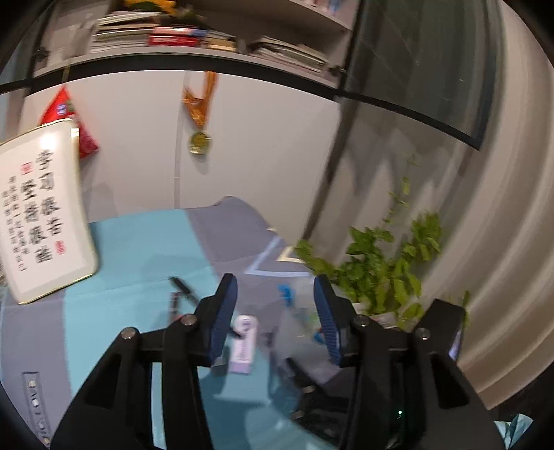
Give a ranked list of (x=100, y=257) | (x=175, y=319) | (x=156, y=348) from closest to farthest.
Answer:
(x=156, y=348)
(x=175, y=319)
(x=100, y=257)

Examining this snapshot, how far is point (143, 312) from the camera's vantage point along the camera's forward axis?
8.54 inches

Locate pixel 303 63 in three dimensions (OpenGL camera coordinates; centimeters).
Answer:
(9.4, 59.9, -61.1)

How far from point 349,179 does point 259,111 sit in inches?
17.95

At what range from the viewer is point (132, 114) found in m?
0.377

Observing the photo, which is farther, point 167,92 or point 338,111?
point 338,111

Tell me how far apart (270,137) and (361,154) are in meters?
0.367

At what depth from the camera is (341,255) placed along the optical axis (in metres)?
0.928

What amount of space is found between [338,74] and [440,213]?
0.592 meters

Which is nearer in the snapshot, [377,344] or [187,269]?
[377,344]

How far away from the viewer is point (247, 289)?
0.300m

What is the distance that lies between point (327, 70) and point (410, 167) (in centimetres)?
47.0

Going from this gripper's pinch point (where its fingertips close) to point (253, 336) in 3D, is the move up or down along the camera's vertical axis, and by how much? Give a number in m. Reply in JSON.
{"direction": "down", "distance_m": 0.095}

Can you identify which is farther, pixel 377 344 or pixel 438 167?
pixel 438 167

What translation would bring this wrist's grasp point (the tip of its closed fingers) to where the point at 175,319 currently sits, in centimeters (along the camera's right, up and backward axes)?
(-12.7, -8.1, -9.3)

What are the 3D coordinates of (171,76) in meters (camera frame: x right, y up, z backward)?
(-0.260, 0.366, -0.374)

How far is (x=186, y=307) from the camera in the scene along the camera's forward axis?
0.247 m

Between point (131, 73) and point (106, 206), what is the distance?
371 mm

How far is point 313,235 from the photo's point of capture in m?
1.020

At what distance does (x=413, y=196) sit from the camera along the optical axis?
56.7 centimetres

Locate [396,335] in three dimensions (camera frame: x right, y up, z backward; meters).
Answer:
(0.048, -0.045, -0.069)

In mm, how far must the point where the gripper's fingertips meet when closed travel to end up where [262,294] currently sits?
183

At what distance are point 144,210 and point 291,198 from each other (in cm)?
52.2

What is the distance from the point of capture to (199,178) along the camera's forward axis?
58.2 cm

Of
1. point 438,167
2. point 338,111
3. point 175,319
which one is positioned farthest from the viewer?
point 338,111

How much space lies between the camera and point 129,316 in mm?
205

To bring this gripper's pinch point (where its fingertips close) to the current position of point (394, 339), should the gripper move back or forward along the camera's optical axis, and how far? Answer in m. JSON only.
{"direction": "back", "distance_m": 0.064}
